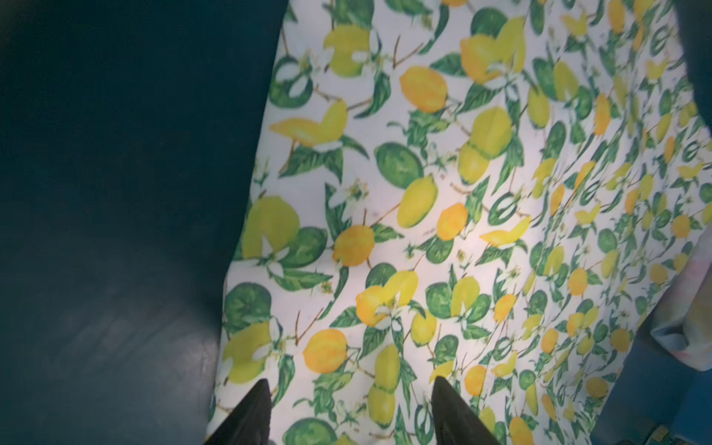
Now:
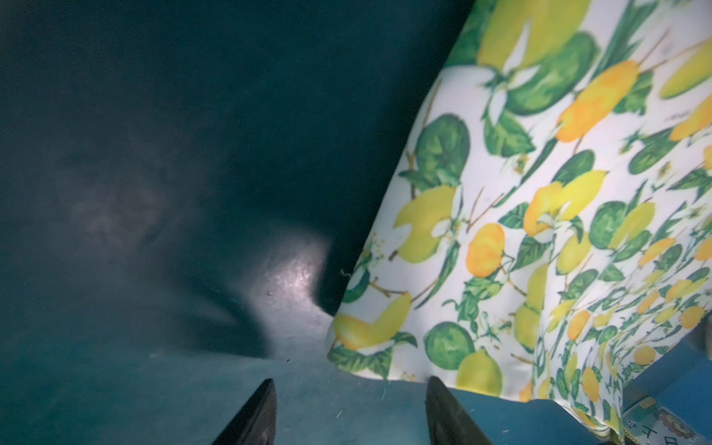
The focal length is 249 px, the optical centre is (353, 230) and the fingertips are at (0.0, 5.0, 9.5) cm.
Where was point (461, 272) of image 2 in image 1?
[305, 374]
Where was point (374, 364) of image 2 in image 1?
out of view
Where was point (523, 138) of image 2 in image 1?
[314, 275]
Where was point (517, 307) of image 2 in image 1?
[369, 389]
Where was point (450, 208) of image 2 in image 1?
[267, 335]
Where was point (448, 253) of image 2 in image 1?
[281, 365]
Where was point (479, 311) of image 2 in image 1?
[334, 401]
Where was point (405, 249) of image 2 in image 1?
[233, 375]
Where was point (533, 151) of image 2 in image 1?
[331, 277]
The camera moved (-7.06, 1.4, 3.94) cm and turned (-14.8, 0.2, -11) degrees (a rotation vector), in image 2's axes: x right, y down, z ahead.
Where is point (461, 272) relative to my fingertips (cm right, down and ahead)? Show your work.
Match in image 1: (305, 374)
Lens distortion: small
With the camera's turn undone = (305, 374) rotated by (14.8, -0.2, 11) degrees = (291, 288)
Disparity in x = 291 − 461 = -170 px
Pixels from centre = 291 − 353 = -62 px
Depth = (focal length × move right − pixels from centre × move ahead) ÷ disparity = (249 × (-7.06) − (-62) × 3.94) ÷ (-170) = (-1757.94 − (-244.28)) ÷ (-170) = -1513.66 ÷ (-170) = 8.9 cm
Right of the camera = (x − centre x) × depth ÷ focal length = (461 − 353) × 8.9 ÷ 249 = 3.9 cm
Down from the camera = (y − centre y) × depth ÷ focal length = (272 − 230) × 8.9 ÷ 249 = 1.5 cm
From the fingertips = (right, down, depth) − fingertips = (3.9, 1.5, 8.9) − (0.0, 5.0, 9.5) = (3.9, -3.5, -0.6) cm
Would closing now pinch that exact spot? no
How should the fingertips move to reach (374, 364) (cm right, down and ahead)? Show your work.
Match in image 1: out of view, so can't triangulate
Estimated depth ≈ 8.8 cm
Right of the camera ≈ 0.8 cm
Down from the camera ≈ 4.4 cm
From the fingertips = (right, down, depth) − fingertips = (0.8, 4.4, 8.8) − (0.0, 5.0, 9.5) = (0.8, -0.6, -0.7) cm
Would closing now pinch that exact spot? yes
